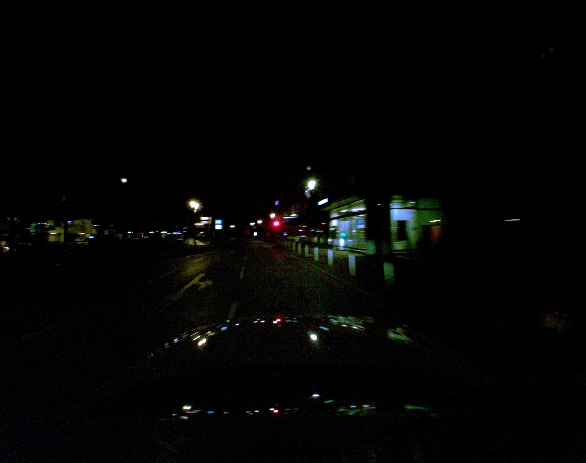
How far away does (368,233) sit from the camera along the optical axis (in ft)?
44.1

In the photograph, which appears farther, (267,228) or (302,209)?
(267,228)

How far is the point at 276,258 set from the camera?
13592 millimetres

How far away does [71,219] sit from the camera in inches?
432

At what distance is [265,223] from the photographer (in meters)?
72.6

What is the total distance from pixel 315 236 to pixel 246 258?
11.8 meters

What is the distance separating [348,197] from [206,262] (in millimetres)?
8988

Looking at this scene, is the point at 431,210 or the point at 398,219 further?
the point at 398,219

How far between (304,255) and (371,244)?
415 cm

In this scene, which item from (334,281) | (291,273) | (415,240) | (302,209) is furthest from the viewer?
(302,209)

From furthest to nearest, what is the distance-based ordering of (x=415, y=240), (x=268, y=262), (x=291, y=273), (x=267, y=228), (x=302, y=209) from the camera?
(x=267, y=228), (x=302, y=209), (x=415, y=240), (x=268, y=262), (x=291, y=273)

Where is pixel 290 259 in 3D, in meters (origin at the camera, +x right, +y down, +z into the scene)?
(-0.35, 1.65, 12.46)

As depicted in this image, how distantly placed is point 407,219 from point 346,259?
557 cm

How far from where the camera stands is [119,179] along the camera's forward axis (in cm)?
1399

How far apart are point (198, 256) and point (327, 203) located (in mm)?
10013

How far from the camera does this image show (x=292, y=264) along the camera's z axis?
1037 centimetres

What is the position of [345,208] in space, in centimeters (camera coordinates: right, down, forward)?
(407, -179, 1861)

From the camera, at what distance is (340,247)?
58.3 feet

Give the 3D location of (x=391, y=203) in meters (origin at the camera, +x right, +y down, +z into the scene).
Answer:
(5.47, -1.51, 12.72)

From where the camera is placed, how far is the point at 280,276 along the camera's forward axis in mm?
7723

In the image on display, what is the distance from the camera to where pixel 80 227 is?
4569 cm

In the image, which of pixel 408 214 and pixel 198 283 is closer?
pixel 198 283

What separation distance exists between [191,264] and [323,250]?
9716 millimetres
